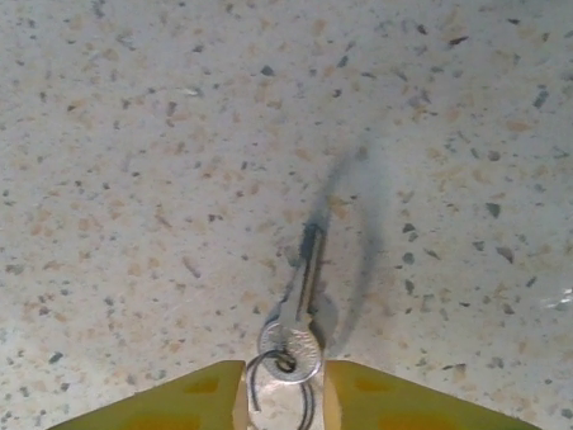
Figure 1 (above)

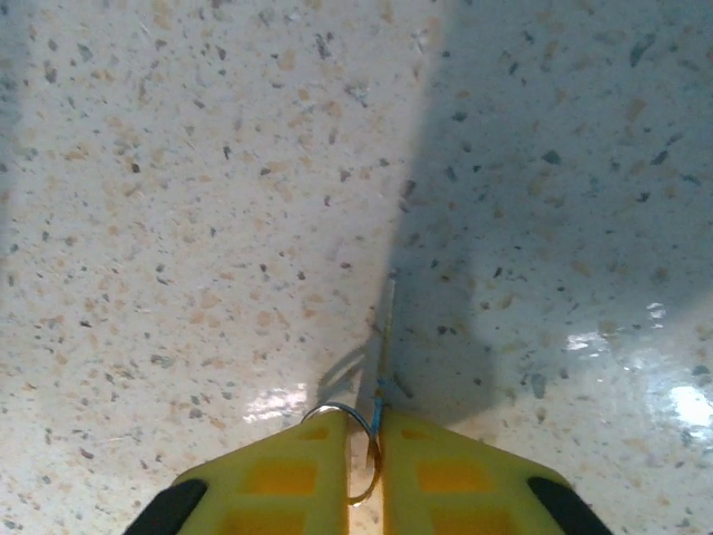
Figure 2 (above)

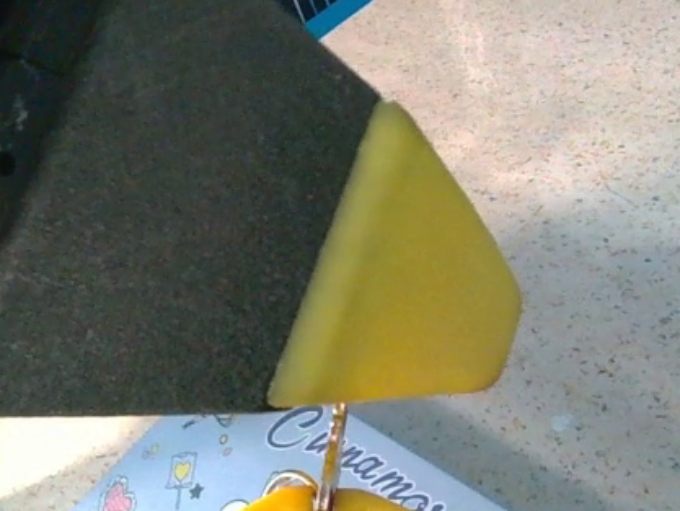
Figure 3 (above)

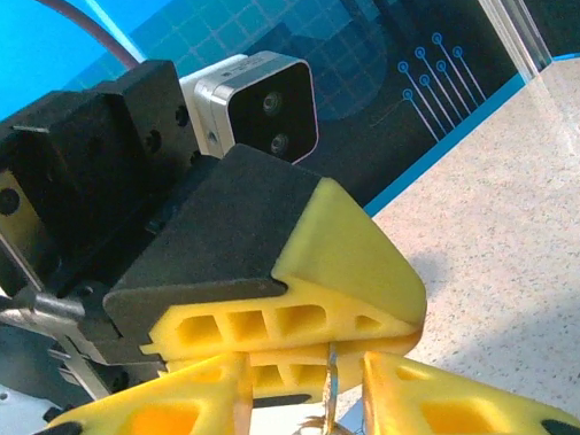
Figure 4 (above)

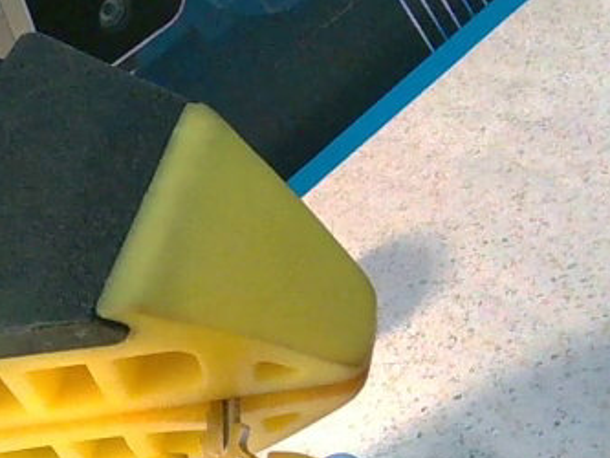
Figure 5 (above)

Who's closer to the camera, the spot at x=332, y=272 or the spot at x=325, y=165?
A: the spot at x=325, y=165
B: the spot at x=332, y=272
B
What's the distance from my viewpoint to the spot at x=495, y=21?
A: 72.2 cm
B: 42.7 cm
A
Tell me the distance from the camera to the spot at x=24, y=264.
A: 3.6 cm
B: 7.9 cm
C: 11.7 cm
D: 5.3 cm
B
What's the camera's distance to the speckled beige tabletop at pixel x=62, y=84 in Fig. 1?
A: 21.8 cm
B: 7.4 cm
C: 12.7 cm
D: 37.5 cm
C
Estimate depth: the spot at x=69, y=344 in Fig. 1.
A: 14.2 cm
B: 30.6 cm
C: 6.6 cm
A
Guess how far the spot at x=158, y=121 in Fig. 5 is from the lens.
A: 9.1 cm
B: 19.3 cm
A
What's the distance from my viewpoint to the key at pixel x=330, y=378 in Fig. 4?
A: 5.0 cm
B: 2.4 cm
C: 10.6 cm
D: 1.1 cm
C
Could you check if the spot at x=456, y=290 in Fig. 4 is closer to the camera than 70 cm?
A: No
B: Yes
B
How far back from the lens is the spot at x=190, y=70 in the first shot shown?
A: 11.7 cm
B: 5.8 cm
A
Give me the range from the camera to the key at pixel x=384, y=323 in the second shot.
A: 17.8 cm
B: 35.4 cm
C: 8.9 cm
C
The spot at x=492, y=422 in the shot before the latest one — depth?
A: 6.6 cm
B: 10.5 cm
A
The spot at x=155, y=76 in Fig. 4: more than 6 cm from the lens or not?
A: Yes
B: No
A
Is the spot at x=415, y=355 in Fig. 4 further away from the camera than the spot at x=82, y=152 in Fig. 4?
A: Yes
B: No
A
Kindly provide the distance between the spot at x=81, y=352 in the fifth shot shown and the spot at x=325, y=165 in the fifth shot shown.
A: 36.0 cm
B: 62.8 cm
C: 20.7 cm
B
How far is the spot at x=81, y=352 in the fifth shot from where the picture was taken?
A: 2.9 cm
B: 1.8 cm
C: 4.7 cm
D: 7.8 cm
D
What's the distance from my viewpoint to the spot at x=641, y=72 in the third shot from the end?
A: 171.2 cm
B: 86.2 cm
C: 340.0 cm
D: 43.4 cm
D
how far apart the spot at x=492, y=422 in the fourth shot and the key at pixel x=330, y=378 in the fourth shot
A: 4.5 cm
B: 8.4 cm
A
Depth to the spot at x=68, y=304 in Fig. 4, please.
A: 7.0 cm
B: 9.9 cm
B
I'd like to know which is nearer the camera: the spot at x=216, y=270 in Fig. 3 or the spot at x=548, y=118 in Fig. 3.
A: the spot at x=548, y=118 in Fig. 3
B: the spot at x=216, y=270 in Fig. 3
B
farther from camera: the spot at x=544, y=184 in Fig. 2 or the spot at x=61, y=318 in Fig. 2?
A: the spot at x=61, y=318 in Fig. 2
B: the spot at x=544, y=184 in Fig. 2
A
